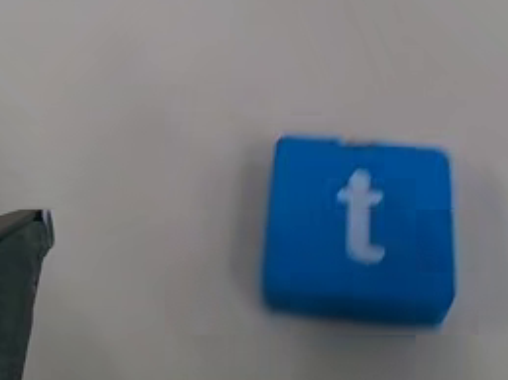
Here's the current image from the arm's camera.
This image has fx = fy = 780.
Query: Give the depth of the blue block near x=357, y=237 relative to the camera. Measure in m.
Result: The camera is 0.132 metres from the blue block near x=357, y=237.
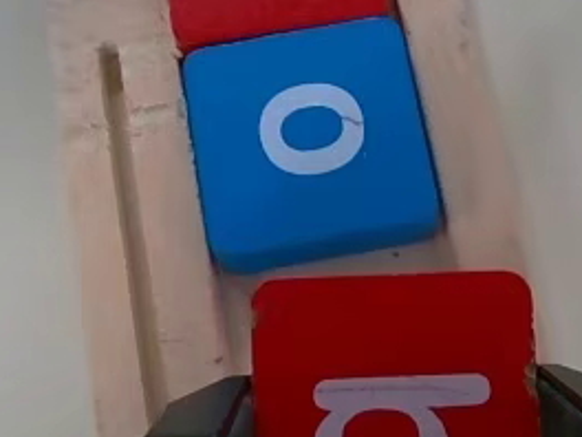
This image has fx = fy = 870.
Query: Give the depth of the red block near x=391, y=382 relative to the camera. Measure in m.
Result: The camera is 0.097 metres from the red block near x=391, y=382.
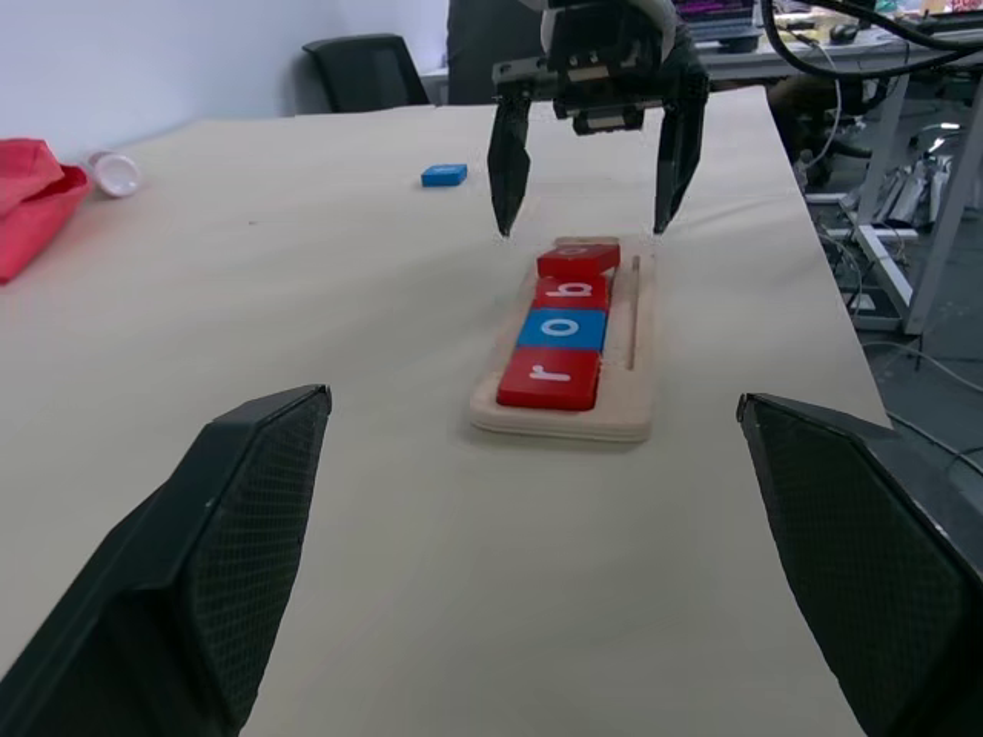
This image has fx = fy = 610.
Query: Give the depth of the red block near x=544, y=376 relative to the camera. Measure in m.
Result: The camera is 0.205 metres from the red block near x=544, y=376.
